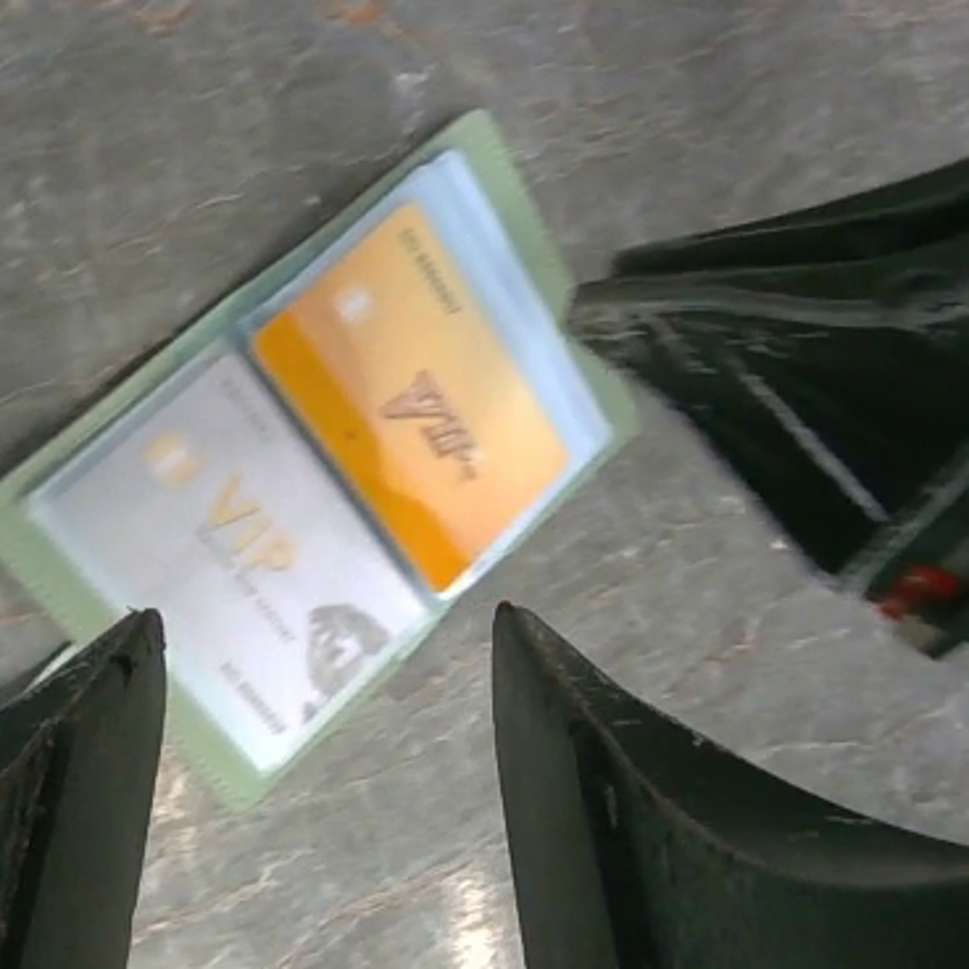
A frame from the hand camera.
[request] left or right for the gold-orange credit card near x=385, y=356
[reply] Right, no doubt.
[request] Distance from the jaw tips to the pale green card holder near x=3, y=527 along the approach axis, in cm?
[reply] About 6.4 cm.
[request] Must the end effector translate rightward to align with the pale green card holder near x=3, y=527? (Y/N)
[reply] N
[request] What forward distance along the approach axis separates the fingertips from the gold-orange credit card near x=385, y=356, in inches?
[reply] The gold-orange credit card near x=385, y=356: 4.2 in.
